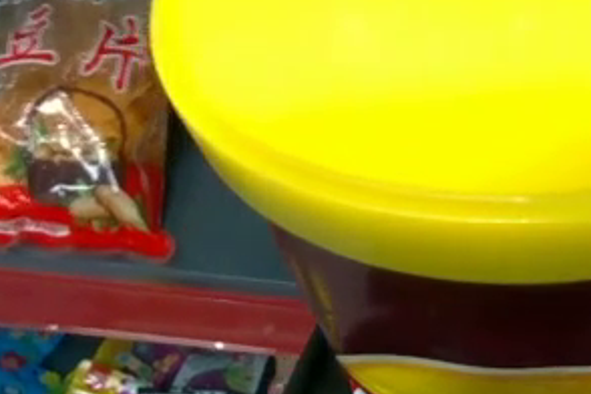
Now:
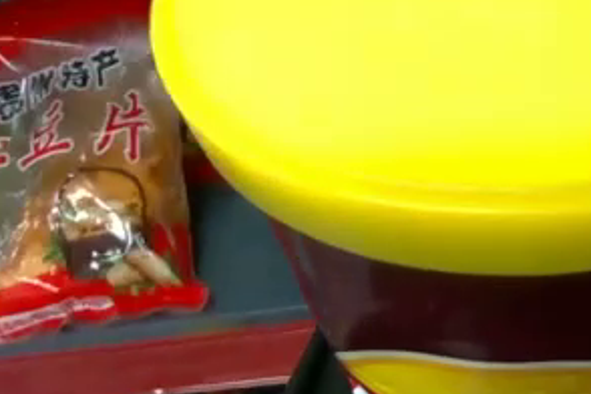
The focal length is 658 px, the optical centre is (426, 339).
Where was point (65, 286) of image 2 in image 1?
[21, 204]
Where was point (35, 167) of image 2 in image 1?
[9, 71]
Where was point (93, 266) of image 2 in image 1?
[56, 191]
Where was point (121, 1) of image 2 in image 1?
out of view
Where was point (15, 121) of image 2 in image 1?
out of view
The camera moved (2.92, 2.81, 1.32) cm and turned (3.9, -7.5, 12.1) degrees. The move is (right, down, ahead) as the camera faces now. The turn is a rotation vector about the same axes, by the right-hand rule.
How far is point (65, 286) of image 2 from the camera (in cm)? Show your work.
Same point in image 1: (21, 204)
Lens distortion: small
Corrected for the turn = (21, 204) rotated by (-3.9, 7.5, -12.1) degrees = (120, 330)
Parallax in x = 120 − 65 = 55 px
Pixels from centre = 120 − 426 = -306 px
Depth = (focal length × move right − pixels from centre × move ahead) ÷ parallax = (658 × 2.92 − (-306) × 1.32) ÷ 55 = (1921.36 − (-403.92)) ÷ 55 = 2325.28 ÷ 55 = 42.3 cm
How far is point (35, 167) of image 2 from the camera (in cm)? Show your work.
Same point in image 1: (9, 71)
Lens distortion: small
Corrected for the turn = (9, 71) rotated by (-3.9, 7.5, -12.1) degrees = (90, 214)
Parallax in x = 90 − 35 = 55 px
Pixels from centre = 90 − 426 = -336 px
Depth = (focal length × move right − pixels from centre × move ahead) ÷ parallax = (658 × 2.92 − (-336) × 1.32) ÷ 55 = (1921.36 − (-443.52)) ÷ 55 = 2364.88 ÷ 55 = 43.0 cm
